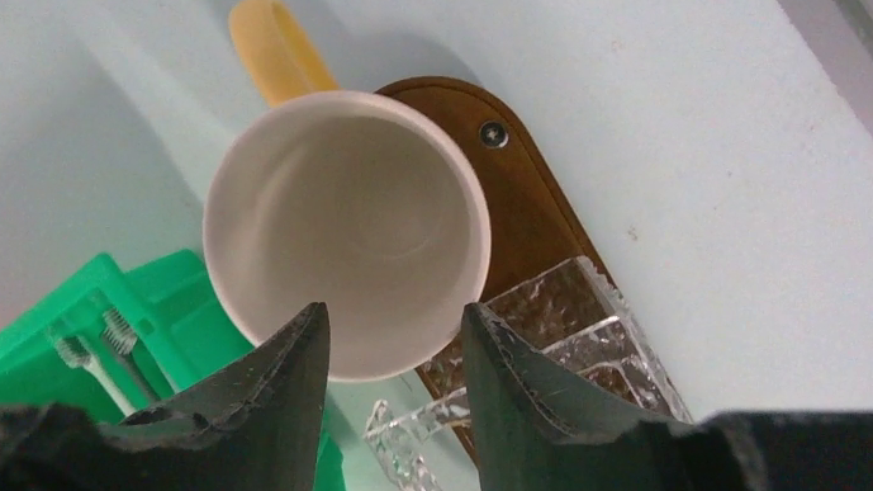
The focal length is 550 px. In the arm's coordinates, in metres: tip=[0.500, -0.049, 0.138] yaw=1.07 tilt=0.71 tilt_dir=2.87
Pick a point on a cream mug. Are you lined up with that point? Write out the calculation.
Cream mug: pixel (382, 230)
Where the gripper would land, going straight down: (443, 237)
Gap right in the picture ≈ -0.024 m
Gap up in the picture ≈ 0.009 m
Picture right, in the arm's axes = (cos(yaw), sin(yaw)) = (cos(1.07), sin(1.07)) = (0.480, 0.877)
Picture up, in the arm's axes = (-sin(yaw), cos(yaw)) = (-0.877, 0.480)
Move = gap right · picture right + gap up · picture up = -0.024 · (0.480, 0.877) + 0.009 · (-0.877, 0.480) = (-0.019, -0.017) m
Goal = tip + move = (0.500, -0.049) + (-0.019, -0.017) = (0.481, -0.066) m
Distance to move = √((-0.019)² + (-0.017)²) = 0.025 m
Lined up (within 0.02 m)? 0.025 ≥ 0.02, so no
